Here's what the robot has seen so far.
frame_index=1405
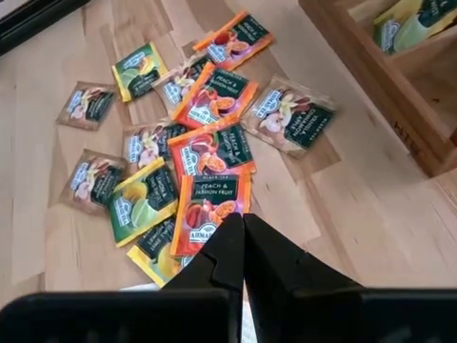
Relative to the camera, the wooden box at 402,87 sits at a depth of twenty-two centimetres.
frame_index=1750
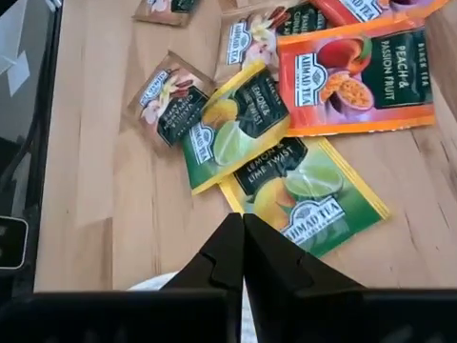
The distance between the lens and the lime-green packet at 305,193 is sixteen centimetres.
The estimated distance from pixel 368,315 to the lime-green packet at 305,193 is thirteen centimetres.
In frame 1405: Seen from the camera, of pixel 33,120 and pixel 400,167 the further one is pixel 33,120.
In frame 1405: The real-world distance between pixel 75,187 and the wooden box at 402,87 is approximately thirty-two centimetres.
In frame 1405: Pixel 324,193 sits twenty-five centimetres from the camera.
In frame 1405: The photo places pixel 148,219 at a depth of twenty-nine centimetres.
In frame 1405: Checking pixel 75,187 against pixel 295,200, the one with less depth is pixel 295,200.
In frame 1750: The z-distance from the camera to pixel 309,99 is seventeen centimetres.
